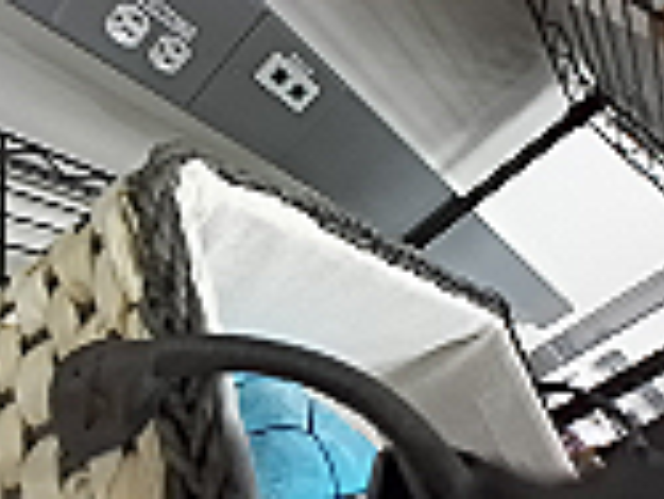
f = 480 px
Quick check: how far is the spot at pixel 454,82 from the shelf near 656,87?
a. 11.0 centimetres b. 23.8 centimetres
b.

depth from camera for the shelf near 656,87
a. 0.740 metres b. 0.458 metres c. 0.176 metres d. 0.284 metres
b.

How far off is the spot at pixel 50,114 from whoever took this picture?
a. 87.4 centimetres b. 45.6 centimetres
b.

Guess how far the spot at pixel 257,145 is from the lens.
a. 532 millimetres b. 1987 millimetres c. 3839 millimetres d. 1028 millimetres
a.

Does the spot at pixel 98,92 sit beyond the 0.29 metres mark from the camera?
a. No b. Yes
b.

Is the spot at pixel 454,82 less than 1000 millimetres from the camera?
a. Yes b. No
a.

